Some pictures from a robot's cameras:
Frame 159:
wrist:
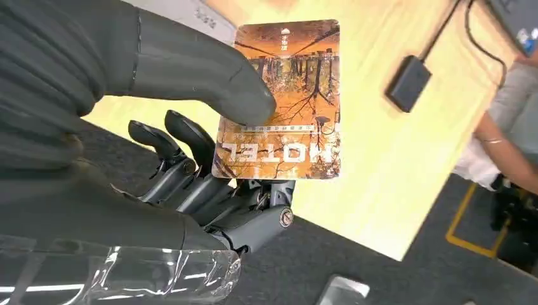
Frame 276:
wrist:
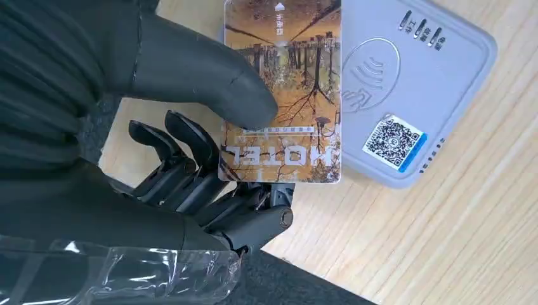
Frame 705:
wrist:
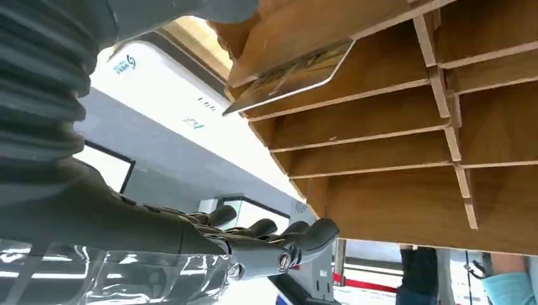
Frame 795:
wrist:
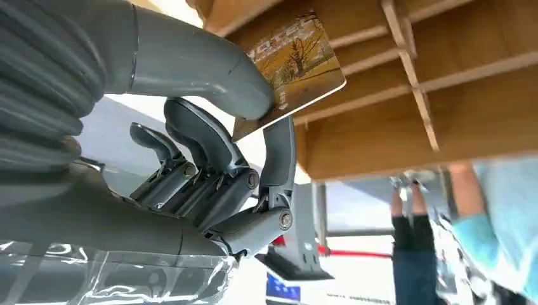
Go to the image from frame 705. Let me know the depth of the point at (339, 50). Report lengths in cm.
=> 12
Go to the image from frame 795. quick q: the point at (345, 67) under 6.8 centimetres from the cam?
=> no
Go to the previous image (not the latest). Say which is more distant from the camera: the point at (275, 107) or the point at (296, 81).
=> point at (275, 107)
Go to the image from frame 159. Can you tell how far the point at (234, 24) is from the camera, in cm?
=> 32
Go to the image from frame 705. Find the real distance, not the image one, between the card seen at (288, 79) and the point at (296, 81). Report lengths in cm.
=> 1
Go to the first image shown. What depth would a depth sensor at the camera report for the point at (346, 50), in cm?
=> 38
